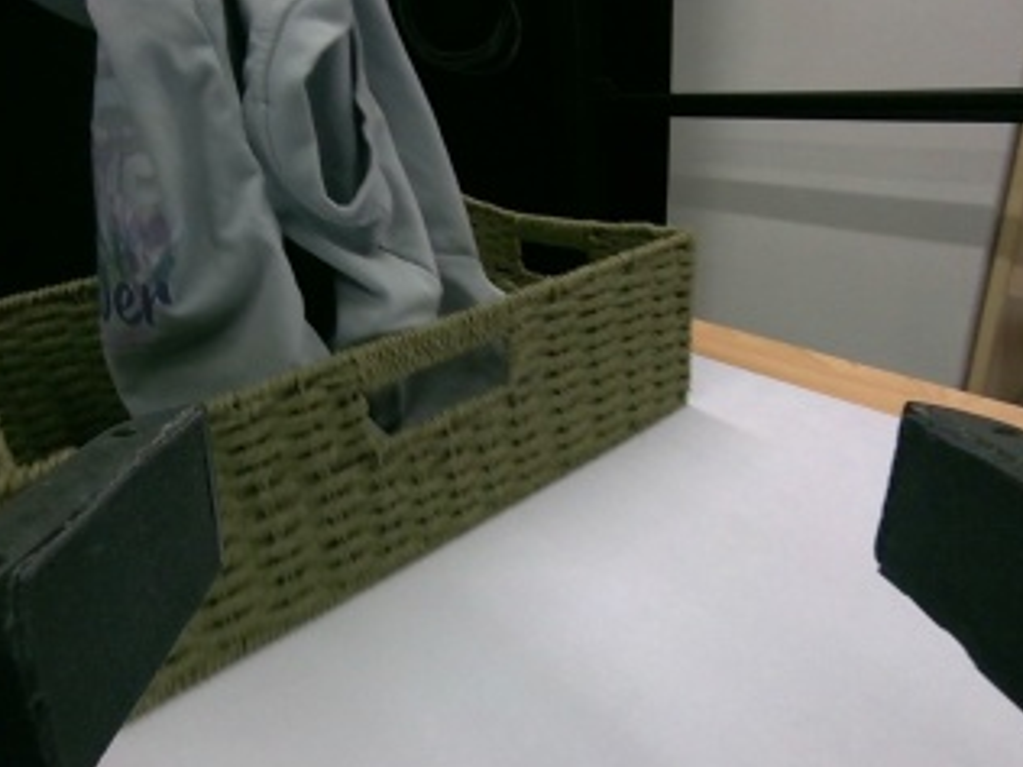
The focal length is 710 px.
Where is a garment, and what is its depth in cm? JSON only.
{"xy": [273, 166], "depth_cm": 28.7}
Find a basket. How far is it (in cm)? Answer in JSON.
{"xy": [344, 496], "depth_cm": 32.0}
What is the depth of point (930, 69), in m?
1.234
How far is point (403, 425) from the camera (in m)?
0.344
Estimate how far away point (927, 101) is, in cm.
99.3
